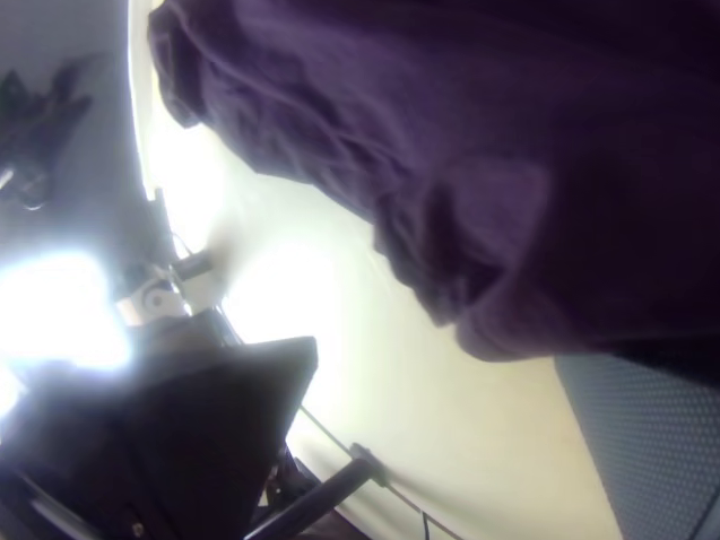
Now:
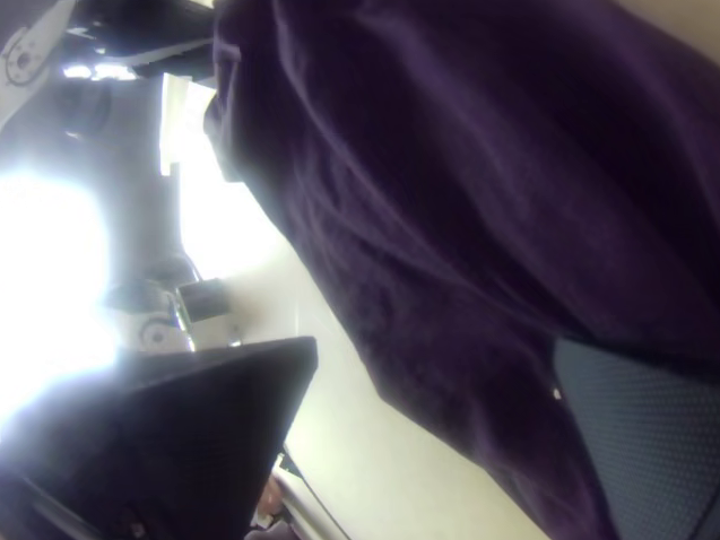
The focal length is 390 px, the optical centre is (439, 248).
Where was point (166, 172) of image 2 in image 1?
[153, 198]
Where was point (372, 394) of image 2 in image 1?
[281, 220]
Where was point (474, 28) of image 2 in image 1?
out of view
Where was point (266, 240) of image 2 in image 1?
[215, 169]
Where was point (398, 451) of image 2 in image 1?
[307, 260]
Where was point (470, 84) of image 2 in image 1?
out of view
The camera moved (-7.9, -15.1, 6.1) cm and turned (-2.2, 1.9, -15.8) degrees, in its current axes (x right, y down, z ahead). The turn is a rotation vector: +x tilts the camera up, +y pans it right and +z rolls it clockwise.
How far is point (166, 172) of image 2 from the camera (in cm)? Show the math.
In image 1: (153, 198)
Lens distortion: too large to triangulate
Depth ≈ 54.7 cm
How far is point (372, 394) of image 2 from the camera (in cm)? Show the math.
In image 1: (281, 220)
Lens distortion: too large to triangulate
Depth ≈ 21.4 cm
